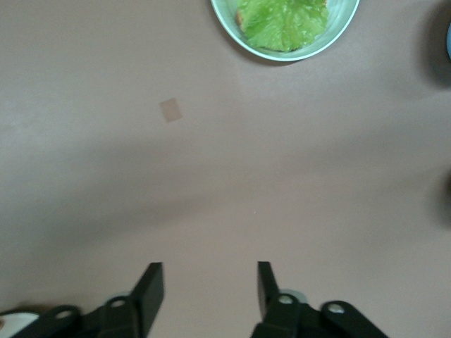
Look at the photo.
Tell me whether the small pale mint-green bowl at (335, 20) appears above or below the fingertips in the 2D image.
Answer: Above
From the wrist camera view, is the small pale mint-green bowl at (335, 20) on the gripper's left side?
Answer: Nope
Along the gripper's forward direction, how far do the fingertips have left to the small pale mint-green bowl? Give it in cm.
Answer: 22.0 centimeters
